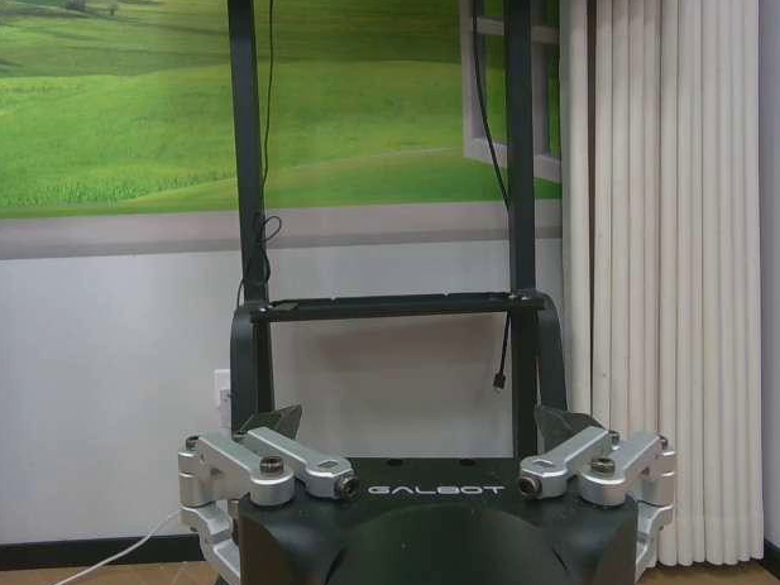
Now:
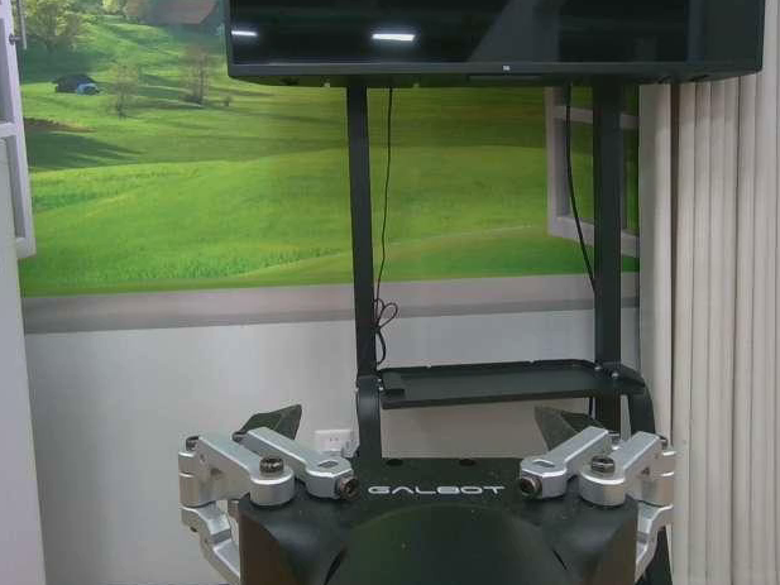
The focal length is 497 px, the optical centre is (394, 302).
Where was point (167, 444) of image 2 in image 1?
[54, 384]
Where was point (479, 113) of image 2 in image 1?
[387, 25]
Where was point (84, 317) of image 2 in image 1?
out of view
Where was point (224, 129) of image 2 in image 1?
[110, 40]
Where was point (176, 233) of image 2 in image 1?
[60, 153]
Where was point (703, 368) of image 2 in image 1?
[623, 295]
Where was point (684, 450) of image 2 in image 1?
[604, 381]
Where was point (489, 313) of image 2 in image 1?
[401, 244]
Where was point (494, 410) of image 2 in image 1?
[407, 348]
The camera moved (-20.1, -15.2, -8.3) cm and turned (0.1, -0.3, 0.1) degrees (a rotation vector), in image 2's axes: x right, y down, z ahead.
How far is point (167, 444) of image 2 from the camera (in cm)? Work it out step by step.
Same point in image 1: (54, 384)
Lens distortion: small
Without the rotation = (54, 384) rotated by (-0.1, 0.3, -0.1) degrees = (58, 385)
Shift in x = 58 - 167 = -109 px
Pixels from centre = 58 - 394 = -336 px
Depth = (focal length · move right - pixels from centre · move ahead) / shift = (497 · (-20.1) - (-336) · (-8.3)) / (-109) = (-9989.7 - 2788.8) / (-109) = -12778.5 / (-109) = 117.2 cm
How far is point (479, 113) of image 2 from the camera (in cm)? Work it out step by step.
Same point in image 1: (387, 25)
Lens distortion: small
Without the rotation = (387, 25) rotated by (-0.1, 0.3, -0.1) degrees = (389, 26)
Shift in x = 389 - 479 = -90 px
Pixels from centre = 389 - 394 = -5 px
Depth = (focal length · move right - pixels from centre · move ahead) / shift = (497 · (-20.1) - (-5) · (-8.3)) / (-90) = (-9989.7 - 41.5) / (-90) = -10031.2 / (-90) = 111.5 cm
